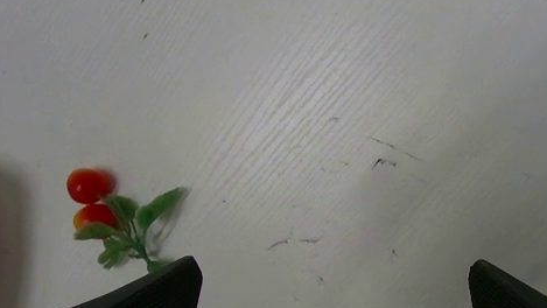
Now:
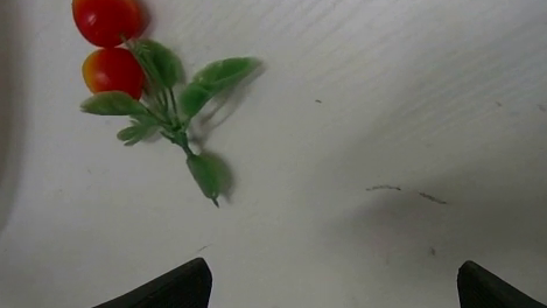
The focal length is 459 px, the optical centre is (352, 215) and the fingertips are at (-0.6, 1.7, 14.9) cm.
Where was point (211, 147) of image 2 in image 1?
[163, 255]
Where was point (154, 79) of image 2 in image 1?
[121, 218]
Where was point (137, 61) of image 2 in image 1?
[109, 209]
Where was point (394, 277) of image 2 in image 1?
out of view
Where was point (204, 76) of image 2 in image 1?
[152, 203]
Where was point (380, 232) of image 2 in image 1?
[285, 278]
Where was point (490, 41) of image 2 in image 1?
[306, 137]
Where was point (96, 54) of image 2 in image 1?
[82, 209]
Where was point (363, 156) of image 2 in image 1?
[259, 227]
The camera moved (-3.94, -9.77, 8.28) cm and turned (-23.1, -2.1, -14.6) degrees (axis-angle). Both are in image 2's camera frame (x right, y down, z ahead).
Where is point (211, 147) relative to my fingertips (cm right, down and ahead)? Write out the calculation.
Same point in image 1: (163, 255)
Lens distortion: small
Without the rotation = (163, 255) rotated by (23.1, 2.1, 14.6) degrees = (190, 16)
Shift in y = 16 - 147 = -131 px
Pixels from centre = 16 - 215 = -199 px
Depth = (focal length × move down - pixels from centre × move ahead) / shift = (459 × (-9.77) - (-199) × 8.28) / (-131) = (-4484.43 - (-1647.72)) / (-131) = -2836.71 / (-131) = 21.7 cm
Right of the camera = (x - centre x) × depth / focal length = (211 - 352) × 21.7 / 459 = -6.7 cm
Down from the camera = (y - centre y) × depth / focal length = (147 - 215) × 21.7 / 459 = -3.2 cm
Offset = (right, down, depth) - fingertips = (-6.7, -3.2, 21.7) - (-0.6, 1.7, 14.9) = (-6.1, -4.9, 6.8) cm
If I closed now, would that point be between the fingertips? no
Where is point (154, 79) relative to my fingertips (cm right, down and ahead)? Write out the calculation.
Same point in image 1: (121, 218)
Lens distortion: small
Without the rotation = (121, 218) rotated by (23.1, 2.1, 14.6) degrees = (150, -38)
Shift in y = -38 - 79 = -117 px
Pixels from centre = -38 - 215 = -253 px
Depth = (focal length × move down - pixels from centre × move ahead) / shift = (459 × (-9.77) - (-253) × 8.28) / (-117) = (-4484.43 - (-2094.84)) / (-117) = -2389.59 / (-117) = 20.4 cm
Right of the camera = (x - centre x) × depth / focal length = (154 - 352) × 20.4 / 459 = -8.8 cm
Down from the camera = (y - centre y) × depth / focal length = (79 - 215) × 20.4 / 459 = -6.0 cm
Offset = (right, down, depth) - fingertips = (-8.8, -6.0, 20.4) - (-0.6, 1.7, 14.9) = (-8.2, -7.7, 5.5) cm
If I closed now, would that point be between the fingertips? no
